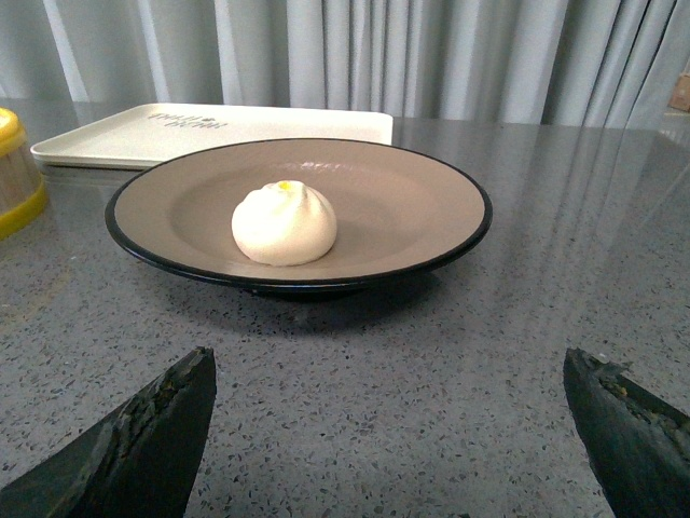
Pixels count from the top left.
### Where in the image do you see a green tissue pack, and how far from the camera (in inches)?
I can't find the green tissue pack in this picture.

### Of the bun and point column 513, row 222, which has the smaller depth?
The bun

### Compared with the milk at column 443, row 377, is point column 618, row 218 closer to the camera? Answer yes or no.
This photo doesn't show any milk.

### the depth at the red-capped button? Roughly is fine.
I can't tell, because I don't see any red-capped button.

